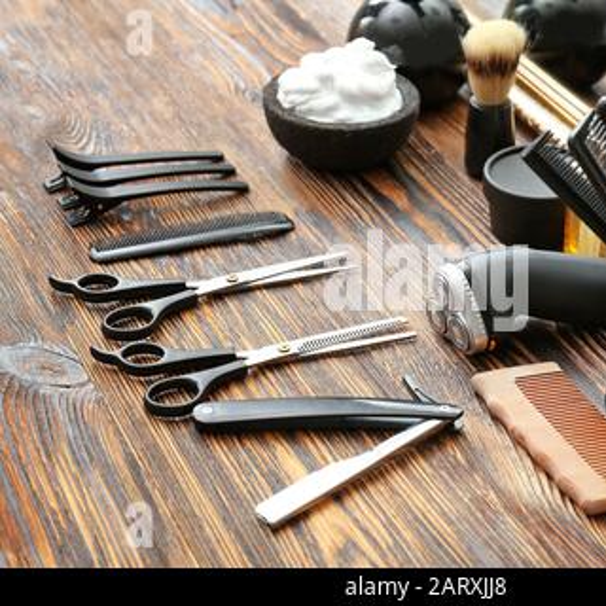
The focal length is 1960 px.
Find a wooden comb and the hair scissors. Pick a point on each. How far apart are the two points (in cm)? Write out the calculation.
Wooden comb: pixel (570, 438), depth: about 101.9 cm
Hair scissors: pixel (231, 360), depth: about 108.0 cm
Gap across the image: about 18.6 cm
Depth gap = 108.0 - 101.9 = 6.1 cm
Distance = sqrt(gap across the image^2 + depth gap^2) = sqrt(18.6^2 + 6.1^2) = 19.6 cm
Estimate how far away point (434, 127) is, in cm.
134.8
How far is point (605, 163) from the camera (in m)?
0.942
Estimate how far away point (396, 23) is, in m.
1.321
